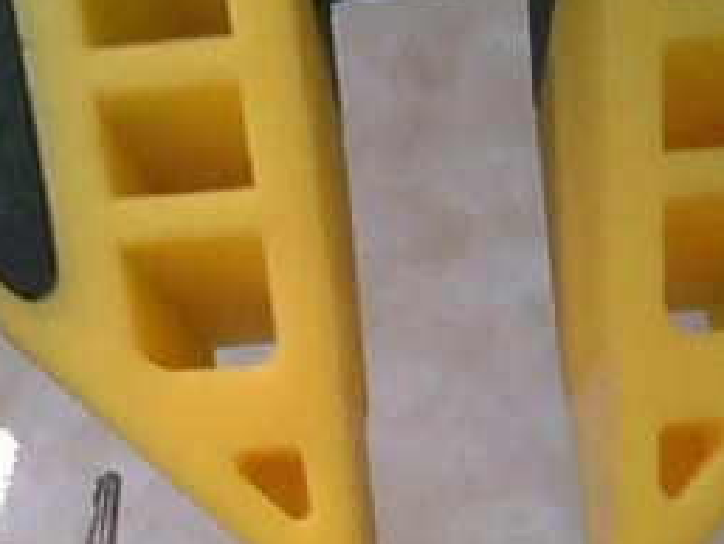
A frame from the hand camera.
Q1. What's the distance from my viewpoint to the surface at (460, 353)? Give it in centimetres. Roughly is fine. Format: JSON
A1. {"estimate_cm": 38}

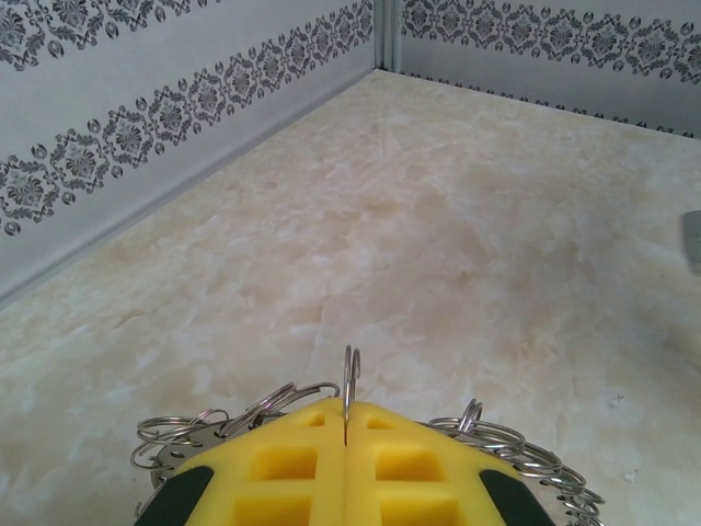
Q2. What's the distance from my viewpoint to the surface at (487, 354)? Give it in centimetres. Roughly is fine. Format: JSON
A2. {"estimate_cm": 34}

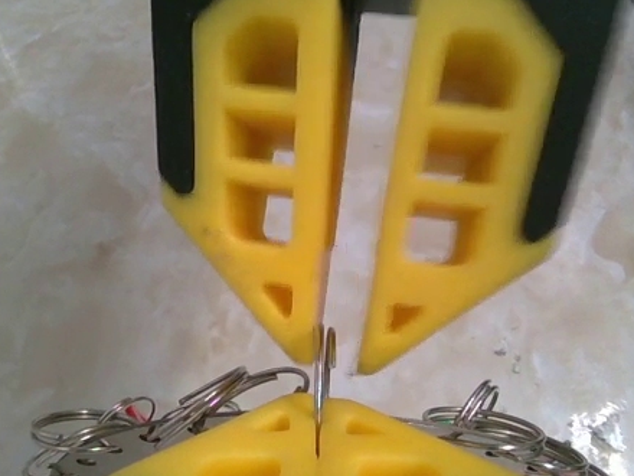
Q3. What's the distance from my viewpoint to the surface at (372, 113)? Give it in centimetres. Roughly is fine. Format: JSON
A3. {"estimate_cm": 38}

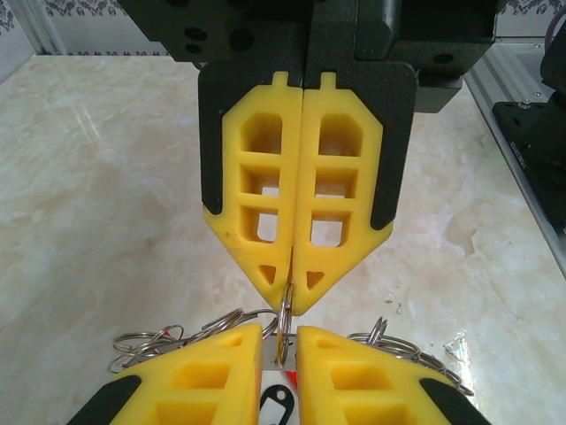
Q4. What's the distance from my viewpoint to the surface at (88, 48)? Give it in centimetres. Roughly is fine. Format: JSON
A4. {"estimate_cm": 67}

